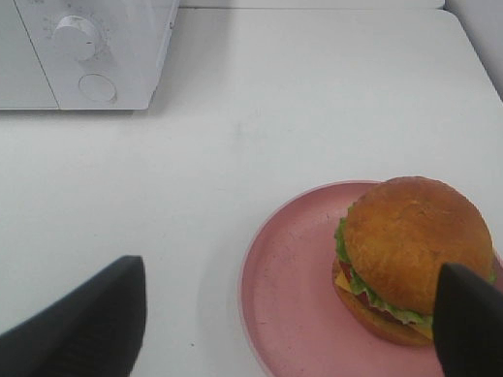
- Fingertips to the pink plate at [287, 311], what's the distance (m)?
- Roughly 0.265 m.
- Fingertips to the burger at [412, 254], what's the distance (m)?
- Roughly 0.203 m.
